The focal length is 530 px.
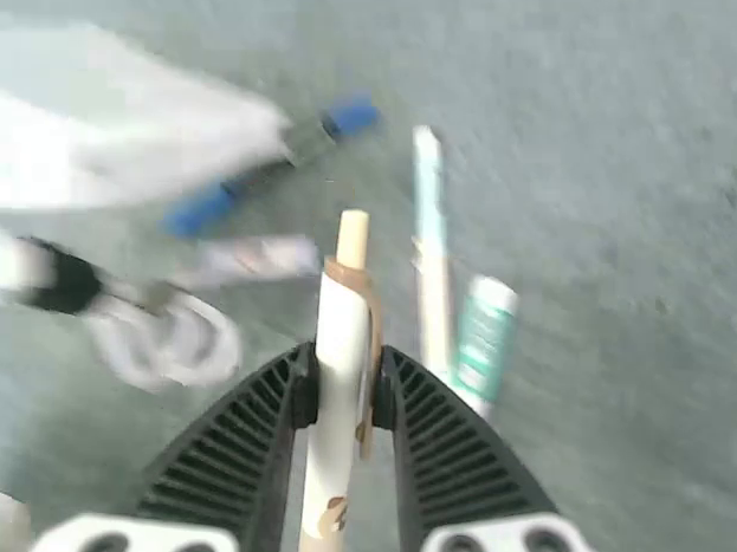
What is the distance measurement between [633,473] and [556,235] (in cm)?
13.1

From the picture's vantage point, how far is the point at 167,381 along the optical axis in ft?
1.015

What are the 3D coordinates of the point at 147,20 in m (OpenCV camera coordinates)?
(-0.148, -0.171, 0.362)

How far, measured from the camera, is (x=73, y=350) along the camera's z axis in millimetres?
320

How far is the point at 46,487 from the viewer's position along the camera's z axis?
30.3 cm

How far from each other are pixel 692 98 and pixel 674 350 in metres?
0.155

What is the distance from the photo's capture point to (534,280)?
11.78 inches

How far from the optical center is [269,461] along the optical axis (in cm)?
9.4

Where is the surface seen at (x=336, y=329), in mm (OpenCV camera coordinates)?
(-8, 13, 125)

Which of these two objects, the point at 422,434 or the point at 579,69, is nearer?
the point at 422,434

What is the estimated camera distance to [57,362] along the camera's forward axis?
32.0cm

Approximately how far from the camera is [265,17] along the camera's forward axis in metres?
0.355

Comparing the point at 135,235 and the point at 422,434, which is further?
the point at 135,235

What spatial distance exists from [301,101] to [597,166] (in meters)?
0.186

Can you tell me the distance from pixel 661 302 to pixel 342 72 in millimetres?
234

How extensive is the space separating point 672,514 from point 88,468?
0.312 metres

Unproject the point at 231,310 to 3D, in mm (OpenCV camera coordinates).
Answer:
(-80, 20, 315)

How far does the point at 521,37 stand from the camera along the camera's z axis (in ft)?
1.109

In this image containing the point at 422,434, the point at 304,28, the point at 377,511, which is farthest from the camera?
the point at 304,28

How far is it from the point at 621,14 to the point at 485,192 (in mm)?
150

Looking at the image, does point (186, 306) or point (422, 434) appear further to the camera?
point (186, 306)

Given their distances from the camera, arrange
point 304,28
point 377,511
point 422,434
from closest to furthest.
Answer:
1. point 422,434
2. point 377,511
3. point 304,28

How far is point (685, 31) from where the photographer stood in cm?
33.1
